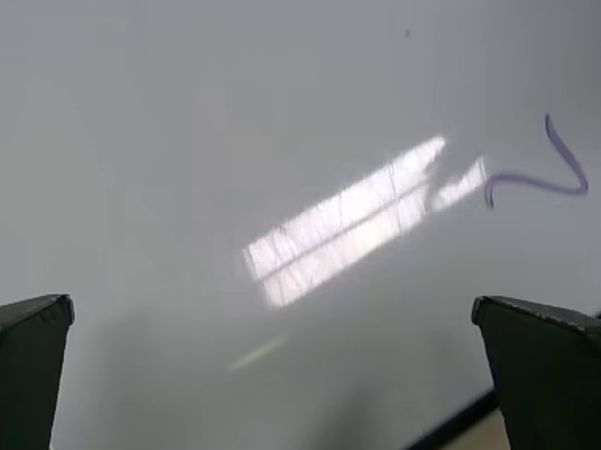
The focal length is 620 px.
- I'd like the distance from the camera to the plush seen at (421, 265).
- I don't see the plush anywhere in the frame.
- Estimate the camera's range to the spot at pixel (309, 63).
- Its depth is about 0.16 m.
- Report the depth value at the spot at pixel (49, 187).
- Maybe 0.13 m.
